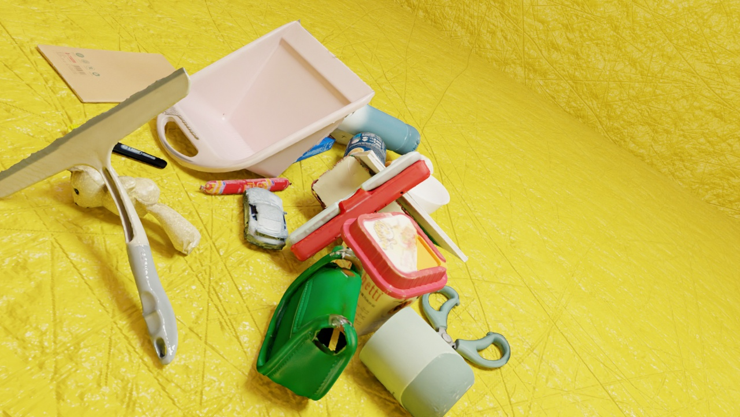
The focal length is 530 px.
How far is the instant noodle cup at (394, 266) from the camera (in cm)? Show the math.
Opposite edges: (360, 215), (376, 330)
Physical size: about 13.8 cm
Size in the image = sqrt((376 - 360)^2 + (330 - 215)^2) = 116 px
Depth = focal length * physical size / size in the image = 530 * 13.8 / 116 = 63.1 cm
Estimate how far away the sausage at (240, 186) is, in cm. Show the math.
Opposite edges: (200, 188), (290, 184)
Physical size: about 12.8 cm
Size in the image = sqrt((290 - 200)^2 + (188 - 184)^2) = 90 px
Depth = focal length * physical size / size in the image = 530 * 12.8 / 90 = 75.4 cm
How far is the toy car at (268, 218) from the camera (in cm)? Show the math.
Opposite edges: (265, 188), (265, 248)
Physical size: about 7.9 cm
Size in the image = 248 - 188 = 60 px
Depth = focal length * physical size / size in the image = 530 * 7.9 / 60 = 69.8 cm
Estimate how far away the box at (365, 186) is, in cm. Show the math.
Opposite edges: (309, 221), (429, 164)
Physical size: about 18.9 cm
Size in the image = sqrt((429 - 309)^2 + (221 - 164)^2) = 133 px
Depth = focal length * physical size / size in the image = 530 * 18.9 / 133 = 75.3 cm
